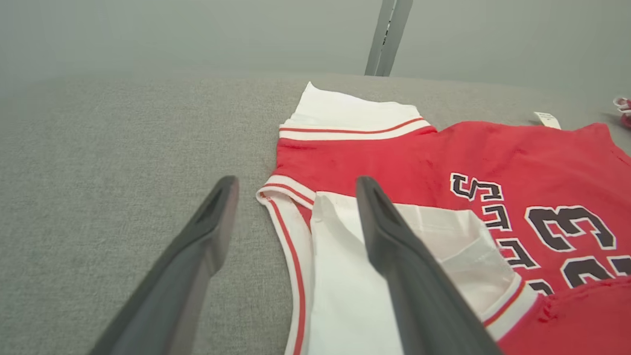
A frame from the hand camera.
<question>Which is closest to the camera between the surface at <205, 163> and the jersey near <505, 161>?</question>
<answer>The surface at <205, 163>.</answer>
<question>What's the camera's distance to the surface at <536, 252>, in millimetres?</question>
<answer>232mm.</answer>
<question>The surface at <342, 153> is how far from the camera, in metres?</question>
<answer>0.271m.</answer>
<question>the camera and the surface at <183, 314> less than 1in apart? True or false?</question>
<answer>False.</answer>
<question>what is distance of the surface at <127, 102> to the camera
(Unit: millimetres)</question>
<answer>309mm.</answer>
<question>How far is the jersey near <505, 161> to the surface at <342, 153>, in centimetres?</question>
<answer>16.1cm.</answer>
